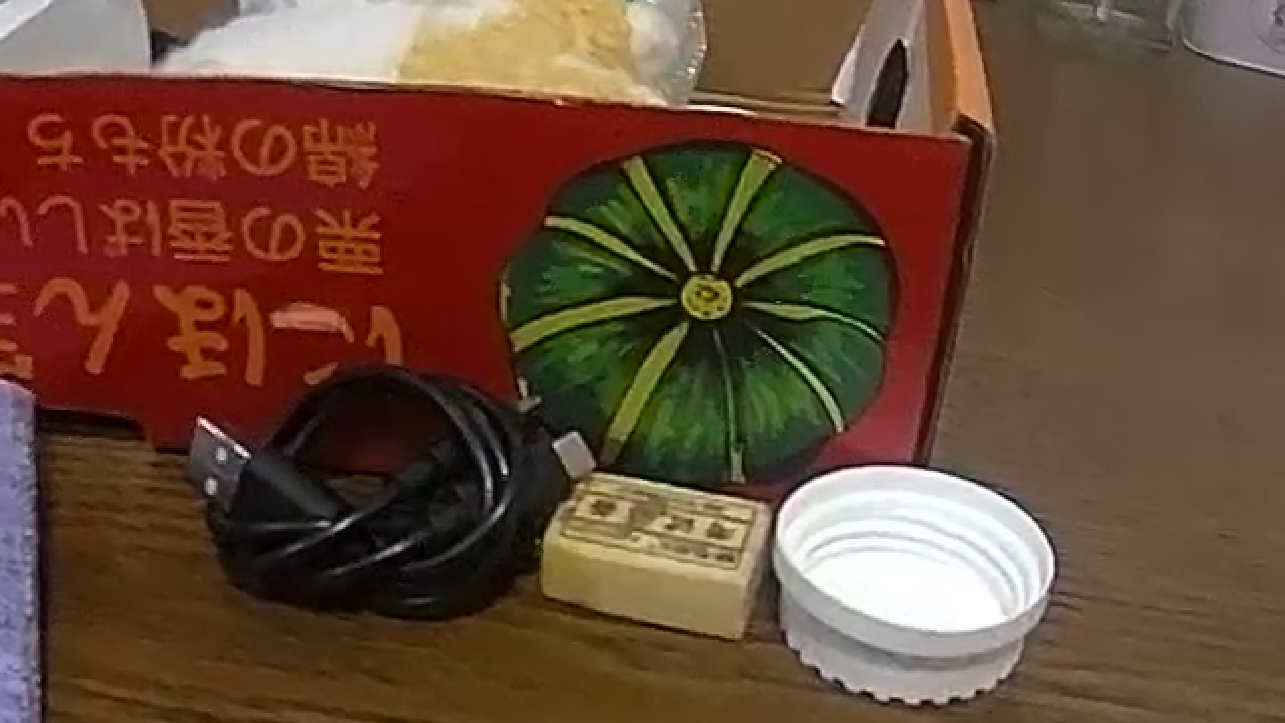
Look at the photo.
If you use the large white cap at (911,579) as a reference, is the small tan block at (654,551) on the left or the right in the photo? left
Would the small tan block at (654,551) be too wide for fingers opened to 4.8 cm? no
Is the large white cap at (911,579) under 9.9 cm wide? yes
